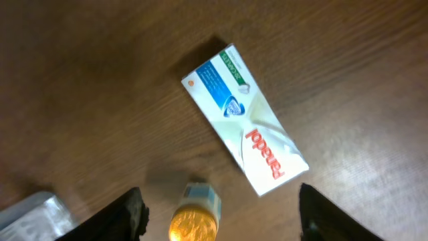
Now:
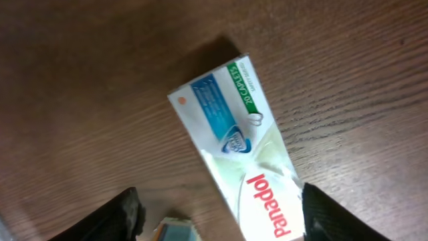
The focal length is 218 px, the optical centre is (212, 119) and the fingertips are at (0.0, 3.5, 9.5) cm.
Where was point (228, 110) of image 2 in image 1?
[224, 85]
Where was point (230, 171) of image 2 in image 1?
[232, 130]
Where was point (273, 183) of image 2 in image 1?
[265, 135]
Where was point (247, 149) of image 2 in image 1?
[241, 112]
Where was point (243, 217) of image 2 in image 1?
[247, 166]
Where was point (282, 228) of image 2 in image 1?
[278, 171]
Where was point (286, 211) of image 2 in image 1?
[278, 156]
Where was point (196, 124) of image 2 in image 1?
[203, 98]
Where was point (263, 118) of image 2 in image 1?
[250, 88]
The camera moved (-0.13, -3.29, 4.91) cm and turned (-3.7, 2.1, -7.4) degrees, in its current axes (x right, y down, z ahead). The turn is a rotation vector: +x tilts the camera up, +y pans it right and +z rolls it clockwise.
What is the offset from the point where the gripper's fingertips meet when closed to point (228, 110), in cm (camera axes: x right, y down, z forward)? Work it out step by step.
In image 1: (224, 85)
Lens distortion: small
Corrected for the turn = (224, 85) rotated by (3.7, -2.1, 7.4) degrees = (221, 72)
Parallax in y = 72 - 110 = -38 px
Pixels from centre = 72 - 119 = -47 px
Depth = (focal length * move down - pixels from centre * move ahead) / parallax = (218 * (-3.29) - (-47) * 4.91) / (-38) = (-717.22 - (-230.77)) / (-38) = -486.45 / (-38) = 12.8 cm
Right of the camera = (x - centre x) * depth / focal length = (228 - 212) * 12.8 / 218 = 0.9 cm
Down from the camera = (y - centre y) * depth / focal length = (110 - 119) * 12.8 / 218 = -0.5 cm
From the fingertips = (right, down, depth) - fingertips = (0.9, -0.5, 12.8) - (0.0, 3.5, 9.5) = (0.9, -4.0, 3.3) cm
Between the fingers? no
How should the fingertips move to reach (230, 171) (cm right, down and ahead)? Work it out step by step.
In image 1: (232, 130)
Lens distortion: small
Corrected for the turn = (232, 130) rotated by (3.7, -2.1, 7.4) degrees = (223, 118)
Parallax in y = 118 - 171 = -53 px
Pixels from centre = 118 - 119 = -1 px
Depth = (focal length * move down - pixels from centre * move ahead) / parallax = (218 * (-3.29) - (-1) * 4.91) / (-53) = (-717.22 - (-4.91)) / (-53) = -712.31 / (-53) = 13.4 cm
Right of the camera = (x - centre x) * depth / focal length = (230 - 212) * 13.4 / 218 = 1.1 cm
Down from the camera = (y - centre y) * depth / focal length = (171 - 119) * 13.4 / 218 = 3.2 cm
From the fingertips = (right, down, depth) - fingertips = (1.1, 3.2, 13.4) - (0.0, 3.5, 9.5) = (1.1, -0.3, 3.9) cm
Between the fingers? no
